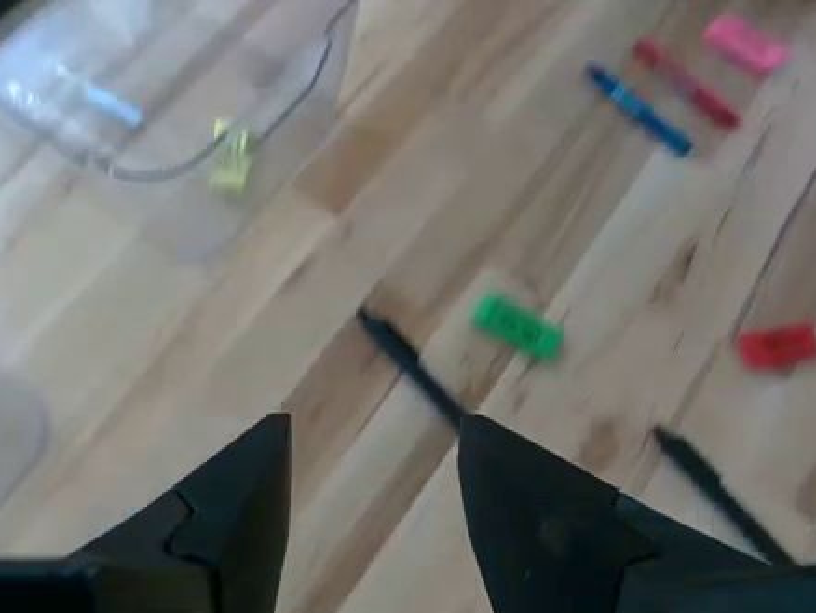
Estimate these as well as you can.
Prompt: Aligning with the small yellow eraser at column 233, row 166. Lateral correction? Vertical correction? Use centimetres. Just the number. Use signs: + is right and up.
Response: [-7.3, 2.9]

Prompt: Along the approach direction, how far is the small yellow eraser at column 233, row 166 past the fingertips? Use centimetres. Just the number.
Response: 30.1

